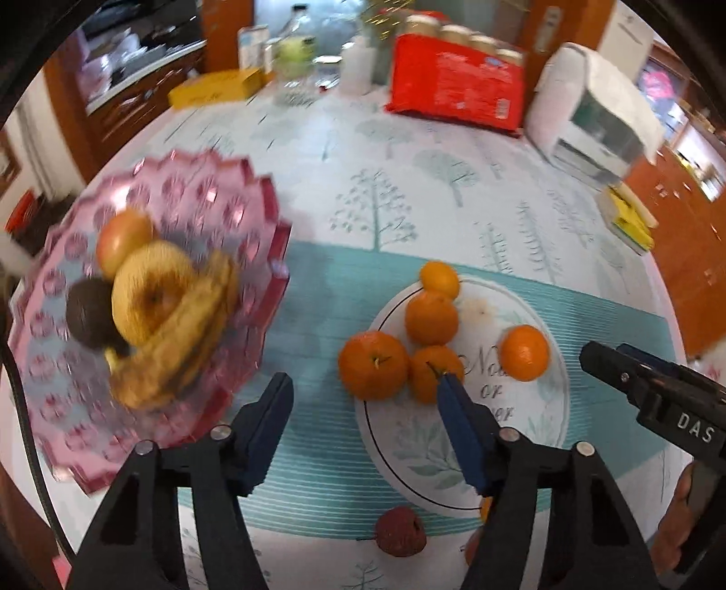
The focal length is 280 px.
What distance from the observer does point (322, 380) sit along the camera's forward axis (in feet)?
0.613

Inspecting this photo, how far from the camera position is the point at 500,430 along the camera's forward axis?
74 mm

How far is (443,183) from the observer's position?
31.2 cm

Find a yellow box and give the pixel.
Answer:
[213,88]

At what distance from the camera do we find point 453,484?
0.529 feet

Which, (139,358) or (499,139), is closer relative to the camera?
(139,358)

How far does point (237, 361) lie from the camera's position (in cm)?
12.2

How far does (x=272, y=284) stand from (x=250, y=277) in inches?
1.39

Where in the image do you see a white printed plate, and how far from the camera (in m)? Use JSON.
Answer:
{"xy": [534, 412], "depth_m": 0.192}

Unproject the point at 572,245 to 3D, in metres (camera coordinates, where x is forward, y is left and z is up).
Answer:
(0.306, -0.301, 0.088)

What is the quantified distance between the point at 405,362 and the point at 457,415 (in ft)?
0.253

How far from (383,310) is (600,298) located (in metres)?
0.306

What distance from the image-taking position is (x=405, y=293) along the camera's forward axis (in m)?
0.228

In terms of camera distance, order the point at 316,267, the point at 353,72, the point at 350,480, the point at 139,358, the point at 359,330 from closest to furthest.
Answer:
the point at 139,358 → the point at 350,480 → the point at 359,330 → the point at 316,267 → the point at 353,72

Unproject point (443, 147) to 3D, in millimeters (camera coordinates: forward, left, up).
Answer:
(361, -124, 243)

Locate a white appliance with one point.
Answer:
(594, 113)

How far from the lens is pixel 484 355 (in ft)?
0.693

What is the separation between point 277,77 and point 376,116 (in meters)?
0.190

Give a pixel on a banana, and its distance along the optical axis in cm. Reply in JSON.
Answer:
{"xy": [182, 336], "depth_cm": 12.6}

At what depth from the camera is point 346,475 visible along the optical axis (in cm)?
15.9

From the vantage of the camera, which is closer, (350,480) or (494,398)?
(350,480)

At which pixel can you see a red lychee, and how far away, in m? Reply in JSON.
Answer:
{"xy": [400, 531], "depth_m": 0.123}

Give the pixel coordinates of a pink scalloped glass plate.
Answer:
(217, 195)
